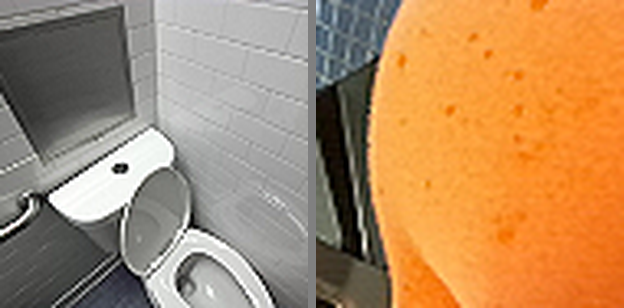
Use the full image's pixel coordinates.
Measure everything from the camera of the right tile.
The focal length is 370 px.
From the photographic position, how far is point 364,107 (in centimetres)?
44.5

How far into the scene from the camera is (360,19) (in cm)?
70.1

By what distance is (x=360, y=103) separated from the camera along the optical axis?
448 mm

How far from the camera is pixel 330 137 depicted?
1.447ft

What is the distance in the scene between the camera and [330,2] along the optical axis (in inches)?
28.65

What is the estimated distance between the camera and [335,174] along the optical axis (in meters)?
0.43

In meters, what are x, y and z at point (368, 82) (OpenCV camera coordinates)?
(-0.122, -0.086, 0.443)

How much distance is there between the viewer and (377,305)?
23.7cm

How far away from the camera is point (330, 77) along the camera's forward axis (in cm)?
76.6

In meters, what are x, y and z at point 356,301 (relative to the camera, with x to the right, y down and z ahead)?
(-0.072, 0.094, 0.226)

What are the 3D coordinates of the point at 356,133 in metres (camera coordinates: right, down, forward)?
(-0.140, -0.026, 0.449)

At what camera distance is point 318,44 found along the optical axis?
76.3cm
